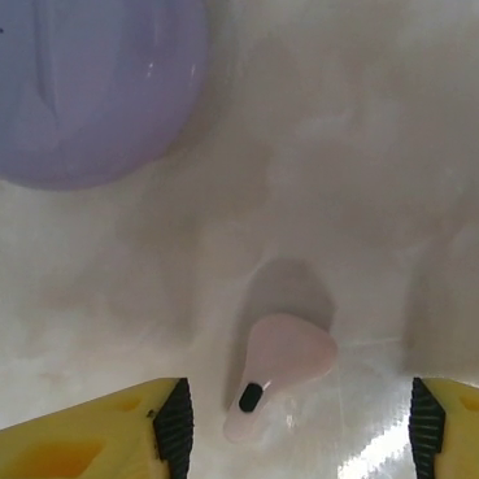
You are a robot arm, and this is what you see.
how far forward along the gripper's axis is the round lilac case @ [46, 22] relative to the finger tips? About 0.5 cm.
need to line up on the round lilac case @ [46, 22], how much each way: 3.5 cm left; 6.5 cm up.
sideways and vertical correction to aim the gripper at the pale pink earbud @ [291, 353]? 0.2 cm left; 0.5 cm up.
